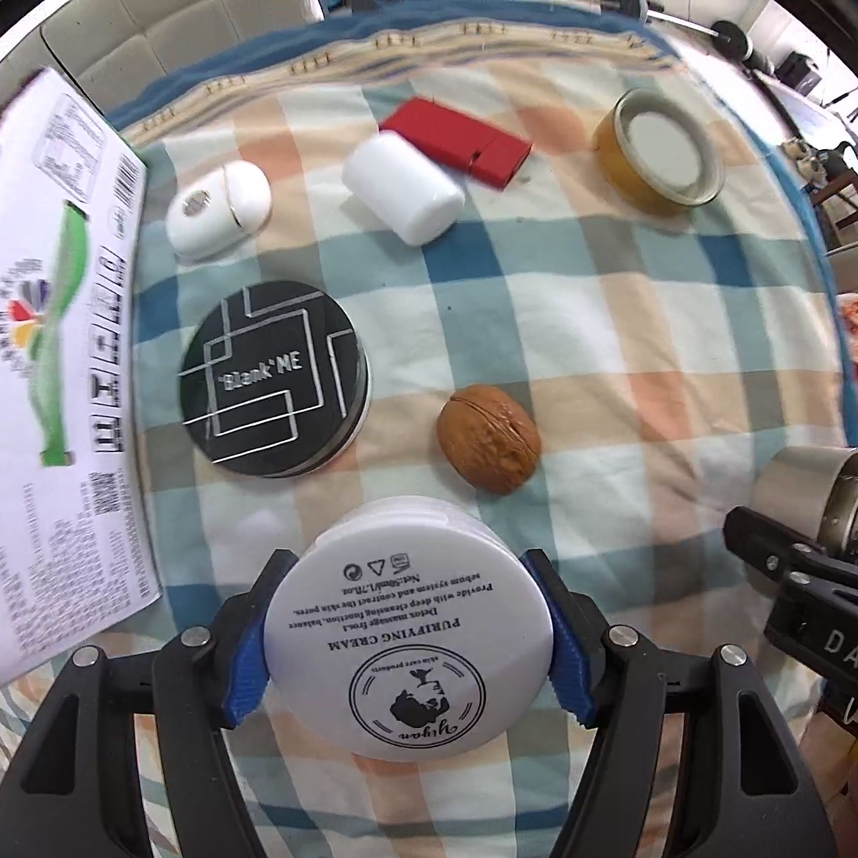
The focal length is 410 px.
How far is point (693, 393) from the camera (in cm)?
15.1
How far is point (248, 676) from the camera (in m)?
0.073
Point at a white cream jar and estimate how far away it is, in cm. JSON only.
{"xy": [408, 634], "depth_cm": 8.3}
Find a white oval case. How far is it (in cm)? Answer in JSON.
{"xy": [220, 210], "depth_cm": 15.9}
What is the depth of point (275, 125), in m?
0.165
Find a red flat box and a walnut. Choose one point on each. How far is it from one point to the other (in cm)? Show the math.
Red flat box: at (457, 140), depth ≈ 15.6 cm
Walnut: at (488, 437), depth ≈ 14.7 cm
Gap in the image plane ≈ 14.7 cm
Depth gap = 15.6 - 14.7 = 0.9 cm
Total distance = sqrt(gap in the image plane^2 + depth gap^2) = sqrt(14.7^2 + 0.9^2) = 14.7 cm
